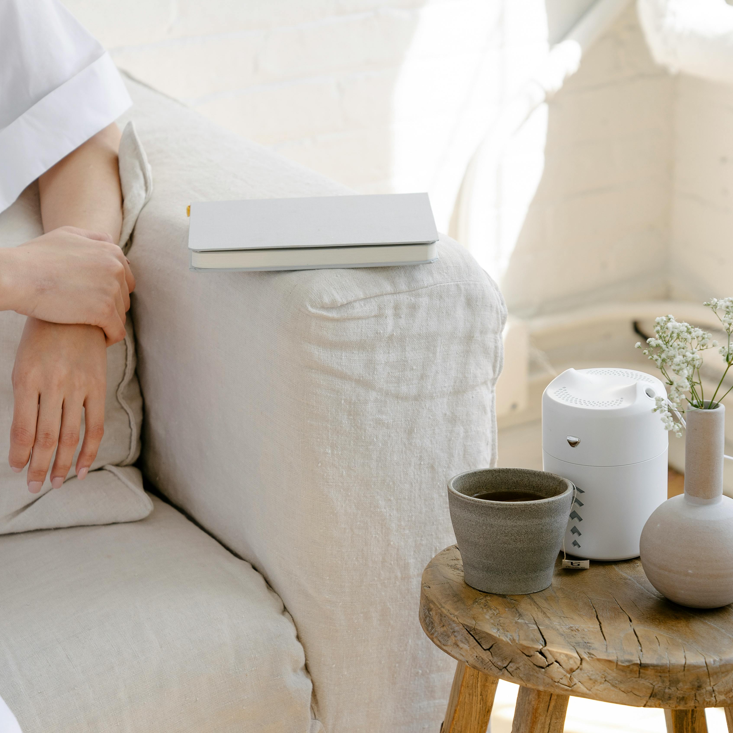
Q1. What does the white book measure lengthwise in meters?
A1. 0.20 meters

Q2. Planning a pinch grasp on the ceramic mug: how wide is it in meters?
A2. 0.09 meters

